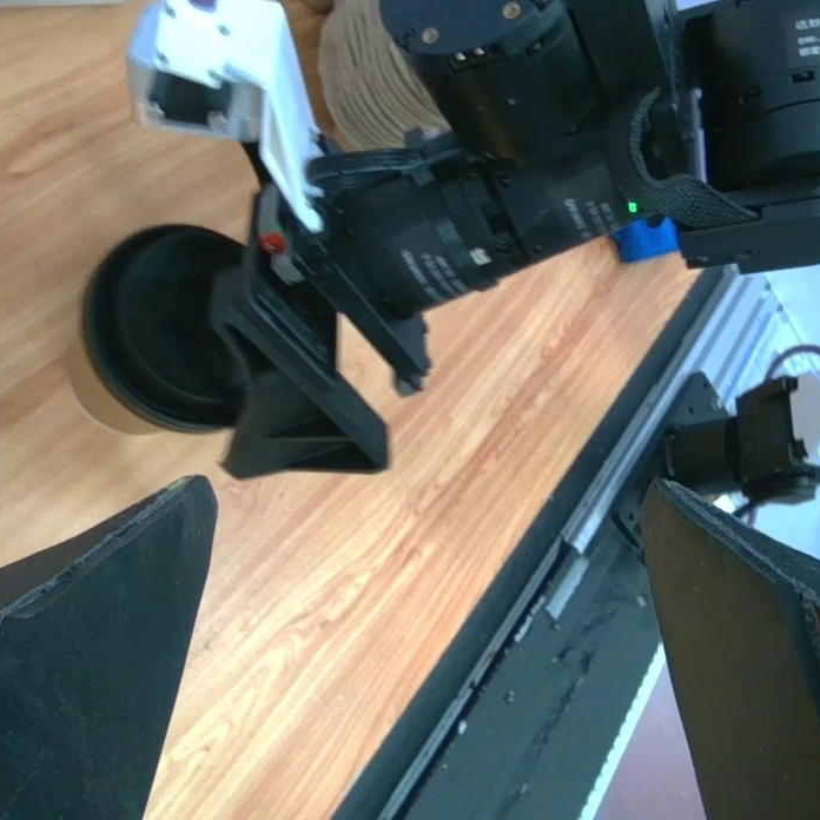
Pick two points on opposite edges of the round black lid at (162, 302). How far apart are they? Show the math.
Real span ≈ 7.9 cm
Edges: (162, 225), (162, 427)
Span in pixels = 427 - 225 = 202 px
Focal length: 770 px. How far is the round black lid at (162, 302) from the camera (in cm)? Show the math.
Distance = focal length · real span / span in pixels = 770 · 7.9 / 202 = 30.1 cm
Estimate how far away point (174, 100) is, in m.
0.22
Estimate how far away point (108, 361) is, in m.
0.29
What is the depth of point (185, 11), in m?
0.23
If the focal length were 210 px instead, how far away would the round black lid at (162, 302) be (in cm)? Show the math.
Distance = focal length · real span / span in pixels = 210 · 7.9 / 202 = 8.2 cm
